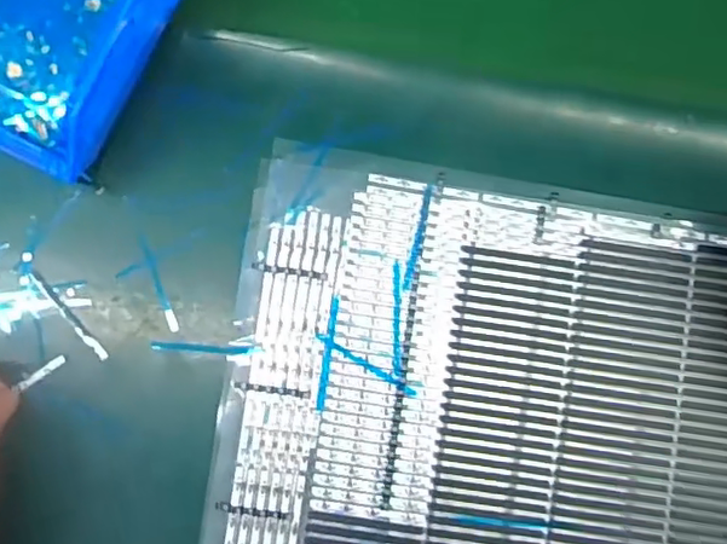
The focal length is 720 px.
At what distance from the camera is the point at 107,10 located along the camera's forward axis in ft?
1.191

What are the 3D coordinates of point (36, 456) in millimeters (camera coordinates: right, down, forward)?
(-169, 96, 362)

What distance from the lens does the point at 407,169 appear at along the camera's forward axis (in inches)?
15.53

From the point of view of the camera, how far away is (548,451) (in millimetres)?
383

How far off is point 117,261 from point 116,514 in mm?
134

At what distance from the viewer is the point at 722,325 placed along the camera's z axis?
39.4 cm

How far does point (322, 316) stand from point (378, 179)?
0.261ft

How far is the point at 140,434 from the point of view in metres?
0.376

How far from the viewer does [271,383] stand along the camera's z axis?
14.60 inches

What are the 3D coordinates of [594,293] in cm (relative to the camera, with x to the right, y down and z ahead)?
(12.3, 1.2, 39.2)

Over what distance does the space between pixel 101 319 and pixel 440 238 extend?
186 millimetres

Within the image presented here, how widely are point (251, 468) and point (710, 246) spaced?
0.895ft

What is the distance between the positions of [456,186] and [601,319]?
10.5 centimetres

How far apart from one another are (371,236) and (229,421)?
12.3 cm

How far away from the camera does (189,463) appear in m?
0.377

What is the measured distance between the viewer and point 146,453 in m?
0.376

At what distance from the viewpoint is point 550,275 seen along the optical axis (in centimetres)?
39.2

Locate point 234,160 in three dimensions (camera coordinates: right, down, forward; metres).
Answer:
(-0.070, -0.060, 0.384)
